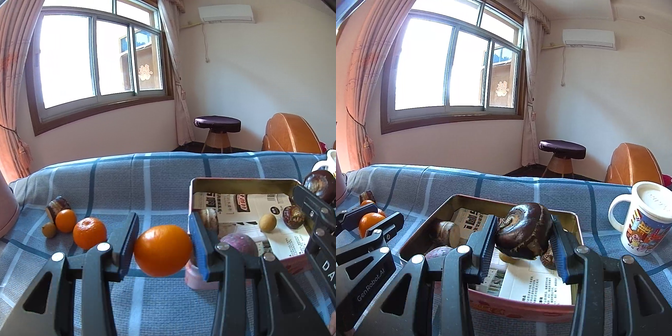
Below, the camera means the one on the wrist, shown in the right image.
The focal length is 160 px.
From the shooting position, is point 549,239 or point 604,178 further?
point 604,178

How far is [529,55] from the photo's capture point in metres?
1.775

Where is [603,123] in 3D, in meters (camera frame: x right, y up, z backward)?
(1.374, 0.663, -1.851)

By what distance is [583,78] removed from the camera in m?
1.832

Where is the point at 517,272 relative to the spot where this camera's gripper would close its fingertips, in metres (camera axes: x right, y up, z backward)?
(-0.001, -0.084, -0.040)

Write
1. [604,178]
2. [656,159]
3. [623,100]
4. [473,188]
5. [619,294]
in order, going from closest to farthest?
[619,294], [473,188], [656,159], [623,100], [604,178]

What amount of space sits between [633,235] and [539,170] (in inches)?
88.02

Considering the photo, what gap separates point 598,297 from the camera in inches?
1.43

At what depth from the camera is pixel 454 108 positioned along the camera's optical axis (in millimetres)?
1399

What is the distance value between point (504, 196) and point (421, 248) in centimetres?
16.1

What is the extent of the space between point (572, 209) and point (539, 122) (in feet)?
7.682

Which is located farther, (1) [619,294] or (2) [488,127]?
(2) [488,127]

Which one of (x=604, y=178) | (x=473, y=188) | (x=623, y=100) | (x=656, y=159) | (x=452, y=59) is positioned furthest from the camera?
(x=604, y=178)

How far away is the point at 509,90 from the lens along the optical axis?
2.030m

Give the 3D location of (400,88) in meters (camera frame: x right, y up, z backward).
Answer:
(-0.827, 0.631, -0.947)

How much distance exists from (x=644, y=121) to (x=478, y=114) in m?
2.154

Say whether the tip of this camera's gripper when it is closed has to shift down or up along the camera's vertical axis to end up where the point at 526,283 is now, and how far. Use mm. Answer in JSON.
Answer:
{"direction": "down", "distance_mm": 90}

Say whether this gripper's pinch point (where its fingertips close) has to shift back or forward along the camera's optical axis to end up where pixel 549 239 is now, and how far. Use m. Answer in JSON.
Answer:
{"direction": "back", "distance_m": 0.037}

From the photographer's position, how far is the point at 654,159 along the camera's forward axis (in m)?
0.791

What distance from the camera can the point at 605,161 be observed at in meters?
1.968

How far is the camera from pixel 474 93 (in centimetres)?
158.8

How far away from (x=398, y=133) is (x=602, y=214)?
1269 mm

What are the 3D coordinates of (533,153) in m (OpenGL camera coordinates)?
(0.453, 0.229, -2.392)

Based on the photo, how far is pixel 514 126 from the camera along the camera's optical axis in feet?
6.978

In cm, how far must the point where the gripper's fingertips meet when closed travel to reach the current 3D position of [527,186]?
15.6

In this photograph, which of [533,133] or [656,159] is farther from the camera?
[533,133]

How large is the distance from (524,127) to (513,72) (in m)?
0.841
